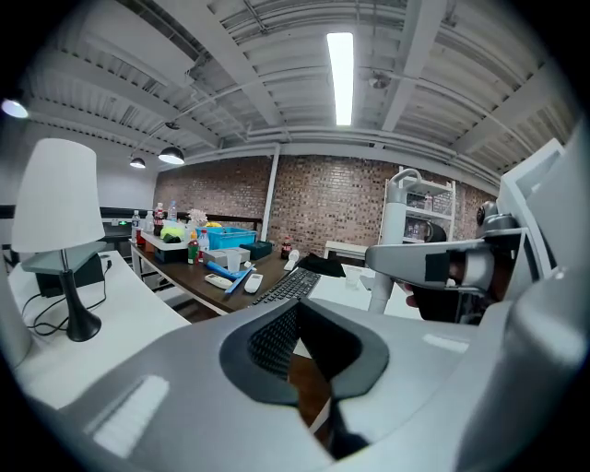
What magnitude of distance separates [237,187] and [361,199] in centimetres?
263.1

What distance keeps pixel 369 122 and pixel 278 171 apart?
1982 millimetres

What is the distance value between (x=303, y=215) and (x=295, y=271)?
2013 mm

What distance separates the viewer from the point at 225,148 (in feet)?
9.493

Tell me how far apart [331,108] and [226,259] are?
2704 millimetres

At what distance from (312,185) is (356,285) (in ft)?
7.368

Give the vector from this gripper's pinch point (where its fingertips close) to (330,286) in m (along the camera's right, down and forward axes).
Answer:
(0.154, 0.195, 0.503)

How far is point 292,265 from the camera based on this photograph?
81.6 cm

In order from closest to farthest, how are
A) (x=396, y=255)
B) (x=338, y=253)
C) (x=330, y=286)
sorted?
(x=396, y=255)
(x=330, y=286)
(x=338, y=253)

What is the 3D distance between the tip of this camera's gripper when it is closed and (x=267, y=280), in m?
0.529

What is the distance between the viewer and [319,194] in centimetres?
251.5

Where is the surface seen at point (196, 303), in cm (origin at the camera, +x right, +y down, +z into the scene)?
(-109.7, 78.8, 125.4)

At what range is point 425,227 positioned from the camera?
2.003m

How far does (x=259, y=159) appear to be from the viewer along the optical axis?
2.795 m

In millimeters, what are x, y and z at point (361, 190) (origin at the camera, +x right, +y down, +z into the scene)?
(1196, -773, 2314)

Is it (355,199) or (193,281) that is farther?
(355,199)

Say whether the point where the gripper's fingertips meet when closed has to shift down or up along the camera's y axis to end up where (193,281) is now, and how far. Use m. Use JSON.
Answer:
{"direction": "down", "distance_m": 0.139}

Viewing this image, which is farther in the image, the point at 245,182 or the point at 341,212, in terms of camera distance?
the point at 245,182

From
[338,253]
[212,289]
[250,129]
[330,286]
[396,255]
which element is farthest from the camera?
[250,129]

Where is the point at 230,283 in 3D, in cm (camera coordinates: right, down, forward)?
(-24.6, 19.0, 47.6)

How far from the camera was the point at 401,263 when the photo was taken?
93 millimetres

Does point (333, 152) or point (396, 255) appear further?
point (333, 152)

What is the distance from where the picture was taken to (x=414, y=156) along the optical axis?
198.1 centimetres

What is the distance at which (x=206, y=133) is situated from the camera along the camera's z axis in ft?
8.207

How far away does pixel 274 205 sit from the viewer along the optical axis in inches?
108.65

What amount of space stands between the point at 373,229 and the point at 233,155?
11.394ft

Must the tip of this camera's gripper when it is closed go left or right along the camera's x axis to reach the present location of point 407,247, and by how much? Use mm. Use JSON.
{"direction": "right", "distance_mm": 78}
